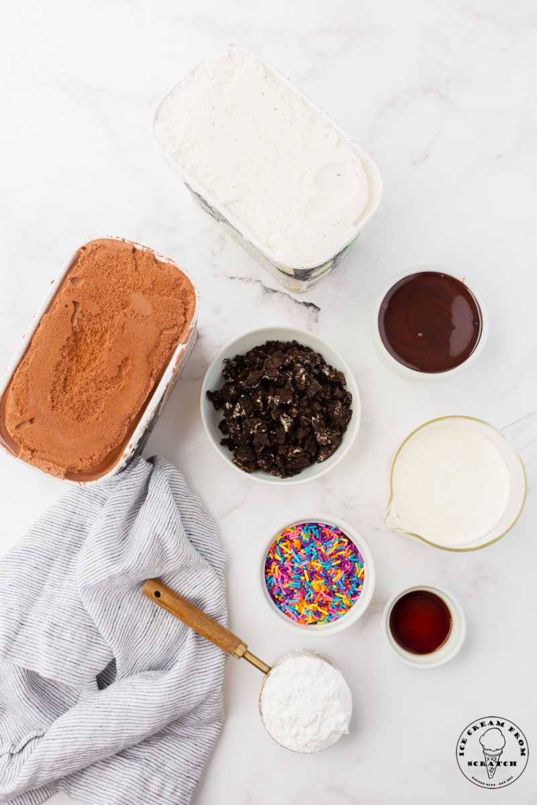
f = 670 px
Distance of the small white bowl at (x=219, y=382) from the lens?
A. 28.3 centimeters
B. 54.1 centimeters
-> B
How far is the bowl of rainbow sprinkles at (x=315, y=575) from me, looking through this camera?
A. 98.9 centimeters
B. 53.6 centimeters
-> B
Estimate how far from the lens the measuring cup of powdered sugar is.
A. 12.8 centimeters
B. 51.0 centimeters
C. 25.5 centimeters
D. 6.4 centimeters
-> B
